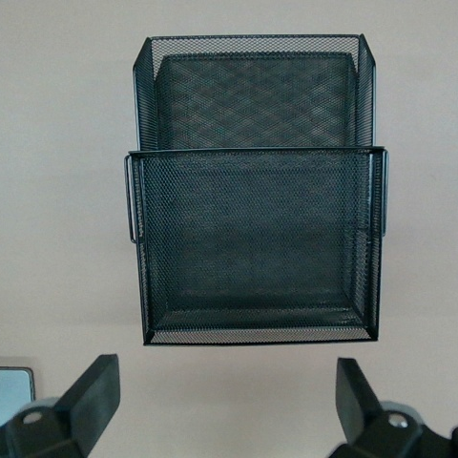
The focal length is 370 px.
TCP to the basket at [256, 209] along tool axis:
36 centimeters
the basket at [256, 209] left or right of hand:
right
